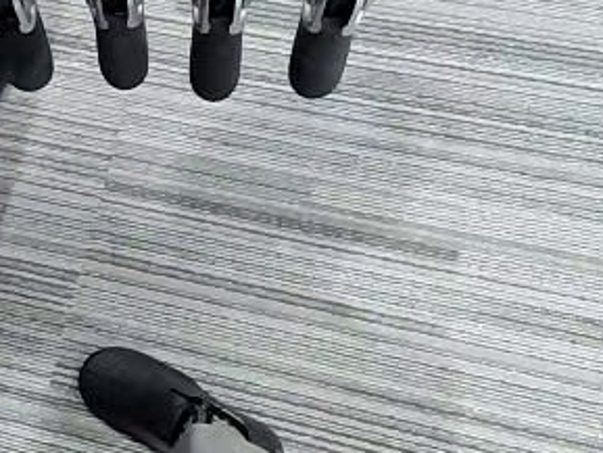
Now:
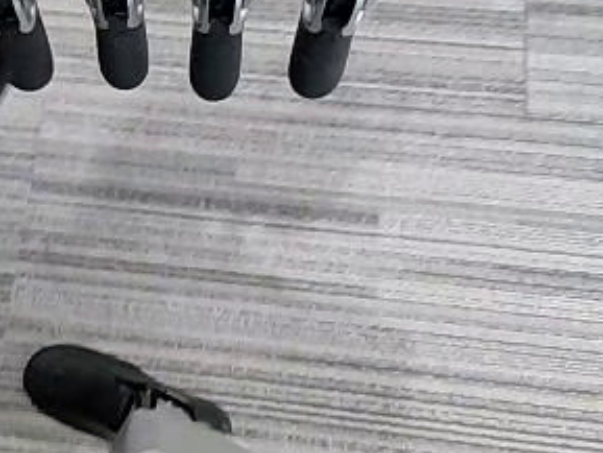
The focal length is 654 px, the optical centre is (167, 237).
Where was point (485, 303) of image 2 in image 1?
[563, 357]
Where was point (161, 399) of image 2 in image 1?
[217, 416]
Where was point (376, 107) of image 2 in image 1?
[465, 140]
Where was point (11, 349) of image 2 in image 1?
[69, 347]
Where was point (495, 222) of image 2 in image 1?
[582, 272]
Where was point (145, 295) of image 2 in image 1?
[207, 308]
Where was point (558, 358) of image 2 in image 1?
out of view
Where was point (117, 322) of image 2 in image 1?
[177, 332]
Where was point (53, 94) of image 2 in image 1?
[135, 98]
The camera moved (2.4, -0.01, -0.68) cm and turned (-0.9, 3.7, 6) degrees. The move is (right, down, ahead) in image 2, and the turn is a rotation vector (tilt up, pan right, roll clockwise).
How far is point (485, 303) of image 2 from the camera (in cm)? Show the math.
Match in image 1: (563, 357)
Lens distortion: small
With the camera's turn undone = (563, 357) rotated by (0.9, -3.7, -6) degrees = (516, 304)
Disparity in x = 516 - 485 = 31 px
Pixels from centre = 516 - 167 = 349 px
Depth = (focal length * move right - pixels from centre * move ahead) / disparity = (654 * 2.4 - 349 * (-0.68)) / 31 = (1569.6 - (-237.32)) / 31 = 1806.92 / 31 = 58.3 cm
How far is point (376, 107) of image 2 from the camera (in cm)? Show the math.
Match in image 1: (465, 140)
Lens distortion: small
With the camera's turn undone = (465, 140) rotated by (0.9, -3.7, -6) degrees = (404, 104)
Disparity in x = 404 - 376 = 28 px
Pixels from centre = 404 - 167 = 237 px
Depth = (focal length * move right - pixels from centre * move ahead) / disparity = (654 * 2.4 - 237 * (-0.68)) / 28 = (1569.6 - (-161.16)) / 28 = 1730.76 / 28 = 61.8 cm
